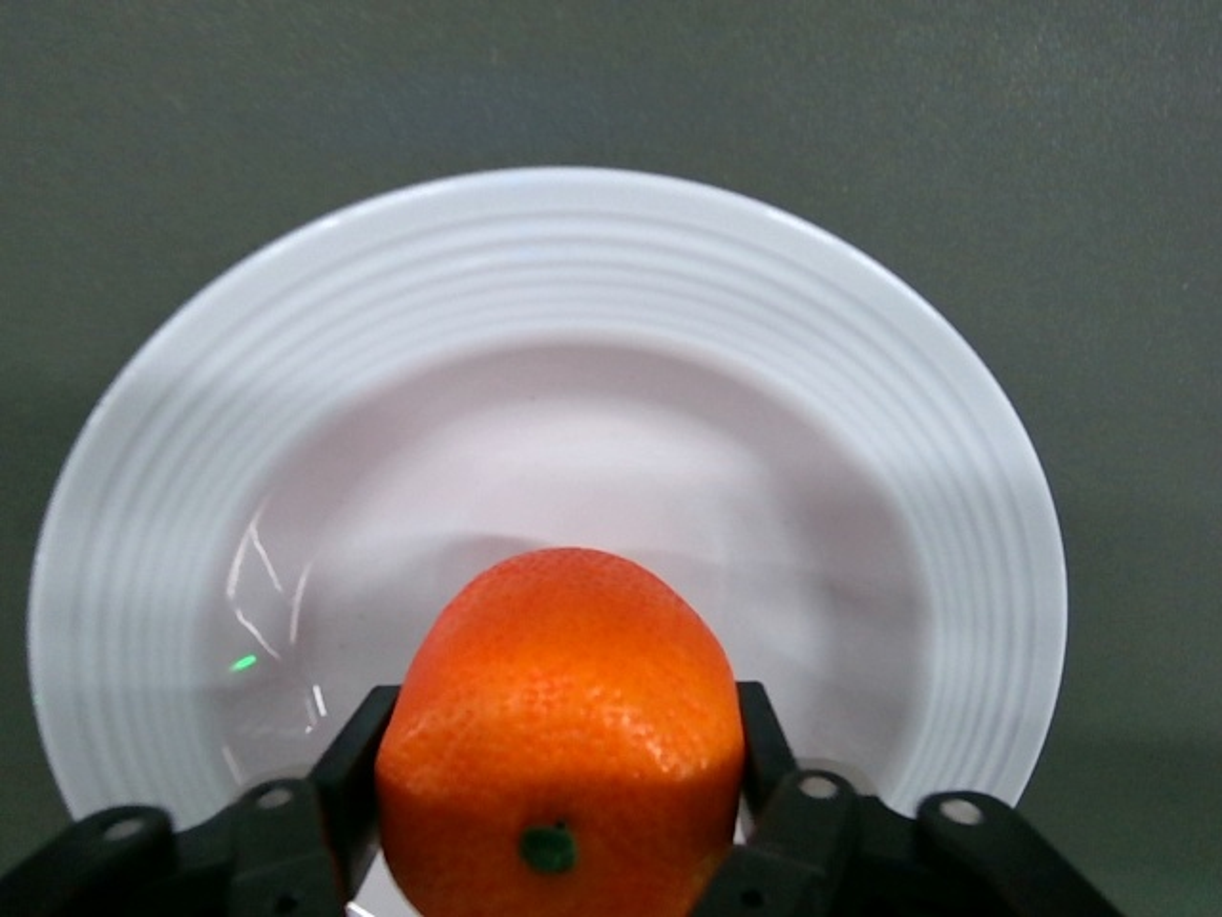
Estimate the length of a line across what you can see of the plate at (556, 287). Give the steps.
Real size ≈ 20.3 cm
Edge pixels: (51, 504), (1045, 483)
Size in the image = sqrt((1045 - 51)^2 + (504 - 483)^2) = 994 px
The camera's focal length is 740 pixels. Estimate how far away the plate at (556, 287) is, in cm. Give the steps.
Depth = focal length * real size / size in the image = 740 * 20.3 / 994 = 15.1 cm
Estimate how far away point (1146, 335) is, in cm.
17.6
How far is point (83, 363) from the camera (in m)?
0.159
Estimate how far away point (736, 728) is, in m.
0.128
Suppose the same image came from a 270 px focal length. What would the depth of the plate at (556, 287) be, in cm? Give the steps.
Depth = focal length * real size / size in the image = 270 * 20.3 / 994 = 5.5 cm
